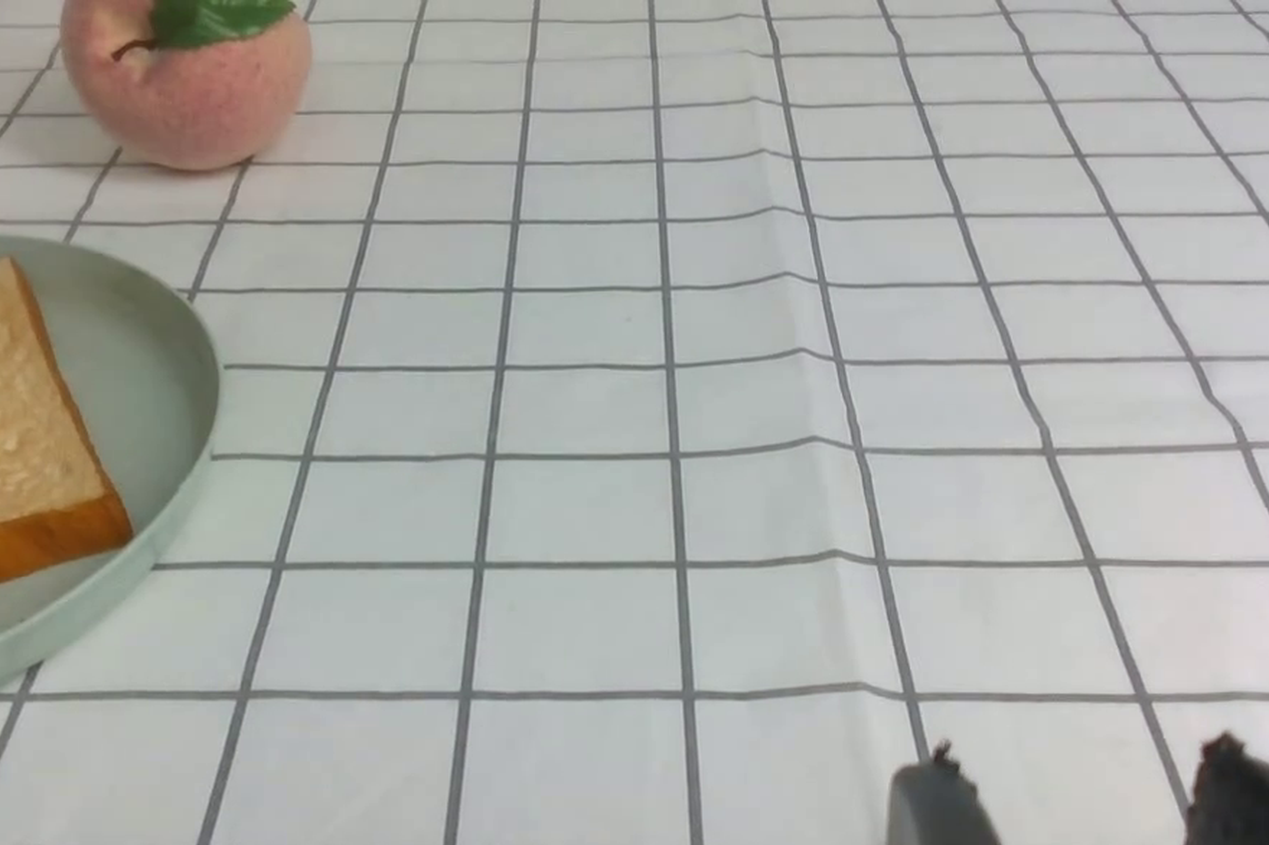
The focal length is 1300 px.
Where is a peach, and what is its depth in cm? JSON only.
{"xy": [188, 72], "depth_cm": 42.9}
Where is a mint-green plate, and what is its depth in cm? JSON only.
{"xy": [150, 359], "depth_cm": 36.9}
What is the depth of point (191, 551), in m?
0.317
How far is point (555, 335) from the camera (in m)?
0.382
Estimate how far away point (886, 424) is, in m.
0.346
